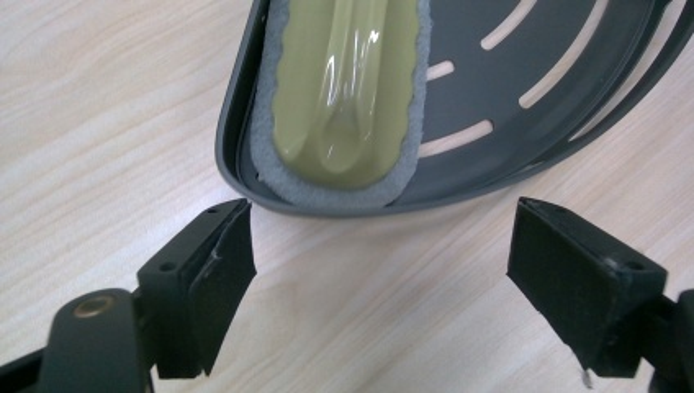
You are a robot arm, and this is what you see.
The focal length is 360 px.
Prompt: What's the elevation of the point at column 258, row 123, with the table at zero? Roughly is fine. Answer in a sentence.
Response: The point at column 258, row 123 is 0.02 m above the table.

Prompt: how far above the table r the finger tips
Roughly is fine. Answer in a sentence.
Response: The fingertips are 0.07 m off the table.

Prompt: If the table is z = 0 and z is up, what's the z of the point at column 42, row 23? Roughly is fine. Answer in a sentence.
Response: The point at column 42, row 23 is 0.00 m above the table.

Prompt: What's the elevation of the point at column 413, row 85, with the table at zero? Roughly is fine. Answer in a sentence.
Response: Relative to the table, the height of the point at column 413, row 85 is 0.03 m.

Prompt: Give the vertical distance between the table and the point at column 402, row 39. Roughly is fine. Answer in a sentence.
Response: Relative to the table, the height of the point at column 402, row 39 is 0.04 m.

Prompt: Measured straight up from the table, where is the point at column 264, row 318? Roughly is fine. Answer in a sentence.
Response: The point at column 264, row 318 is 0.00 m above the table.

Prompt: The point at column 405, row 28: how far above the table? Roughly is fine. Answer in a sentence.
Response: Relative to the table, the height of the point at column 405, row 28 is 0.04 m.

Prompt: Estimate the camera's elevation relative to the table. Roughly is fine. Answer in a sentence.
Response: The lens's height over the table is 0.18 m.

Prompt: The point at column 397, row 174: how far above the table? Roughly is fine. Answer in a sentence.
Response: The point at column 397, row 174 is 0.03 m above the table.

